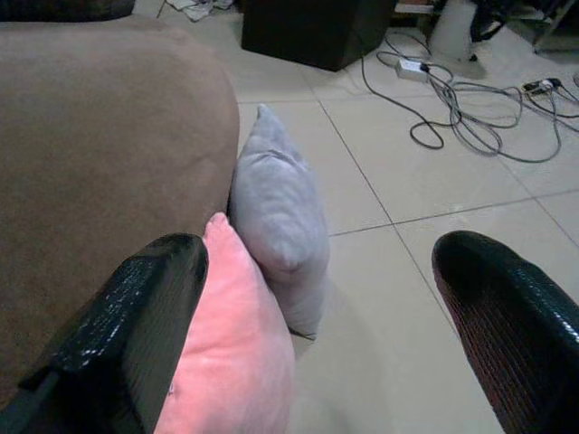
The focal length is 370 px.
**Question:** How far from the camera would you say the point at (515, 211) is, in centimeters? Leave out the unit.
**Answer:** 109.9

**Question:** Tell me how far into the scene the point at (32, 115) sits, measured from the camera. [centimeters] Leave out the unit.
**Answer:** 43.2

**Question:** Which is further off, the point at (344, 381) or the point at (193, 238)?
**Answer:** point at (344, 381)

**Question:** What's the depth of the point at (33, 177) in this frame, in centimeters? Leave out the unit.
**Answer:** 38.0

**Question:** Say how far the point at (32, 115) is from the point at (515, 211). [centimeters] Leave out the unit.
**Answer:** 118.8

